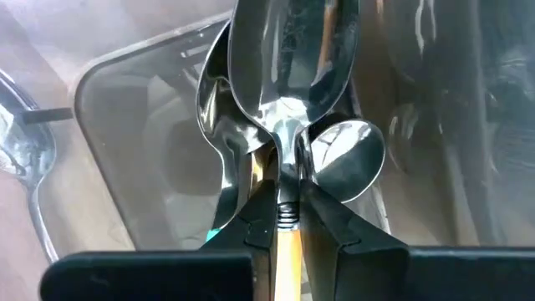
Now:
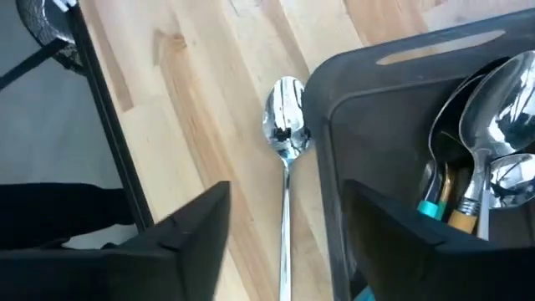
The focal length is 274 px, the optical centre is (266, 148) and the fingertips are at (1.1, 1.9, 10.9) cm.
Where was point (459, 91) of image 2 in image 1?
[217, 39]
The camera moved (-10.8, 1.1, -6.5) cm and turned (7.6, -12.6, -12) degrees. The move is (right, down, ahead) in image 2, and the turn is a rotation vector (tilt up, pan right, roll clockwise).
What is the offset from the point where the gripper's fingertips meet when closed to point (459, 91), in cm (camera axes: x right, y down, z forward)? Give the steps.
Same point in image 1: (217, 39)
Lens distortion: small
With the camera's turn undone = (217, 39) rotated by (-7.6, 12.6, 12) degrees = (297, 78)
Shift in x = 297 − 459 = -162 px
Pixels from centre = 297 − 266 = 31 px
Depth = (focal length × move right − pixels from centre × move ahead) ÷ shift = (274 × (-10.8) − 31 × (-6.5)) ÷ (-162) = (-2959.2 − (-201.5)) ÷ (-162) = -2757.7 ÷ (-162) = 17.0 cm
Right of the camera ≈ 12.2 cm
Down from the camera ≈ -3.6 cm
From the fingertips = (right, down, depth) − fingertips = (12.2, -3.6, 17.0) − (1.1, 1.9, 10.9) = (11.1, -5.5, 6.1) cm
Between the fingers? no
